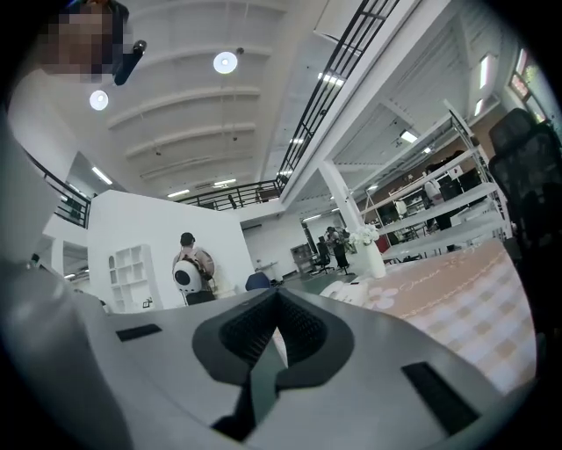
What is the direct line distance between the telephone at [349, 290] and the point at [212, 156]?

Roughly 7.18 metres in a straight line.

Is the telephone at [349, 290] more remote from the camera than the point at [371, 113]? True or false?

false

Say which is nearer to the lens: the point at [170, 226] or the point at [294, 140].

Going with the point at [170, 226].

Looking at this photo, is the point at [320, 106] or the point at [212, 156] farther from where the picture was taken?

The point at [212, 156], by depth.

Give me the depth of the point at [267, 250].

Maybe 5.20 metres.

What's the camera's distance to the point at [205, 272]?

1.49 metres.

